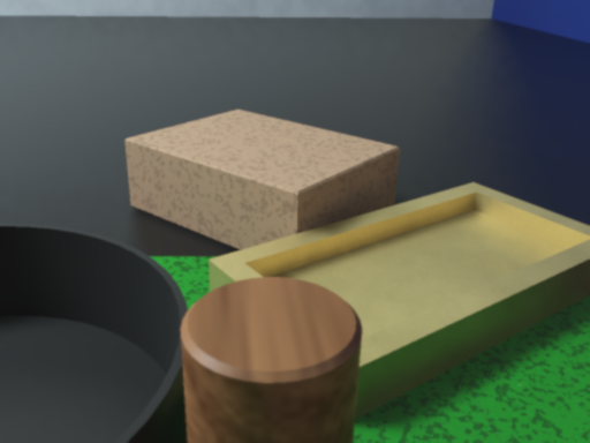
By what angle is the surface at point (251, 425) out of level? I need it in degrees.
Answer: approx. 90 deg
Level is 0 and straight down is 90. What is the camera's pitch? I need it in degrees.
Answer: approx. 24 deg
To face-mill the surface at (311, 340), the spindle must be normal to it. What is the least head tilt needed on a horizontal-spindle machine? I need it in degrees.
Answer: approx. 90 deg
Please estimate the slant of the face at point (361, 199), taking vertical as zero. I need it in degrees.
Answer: approx. 0 deg
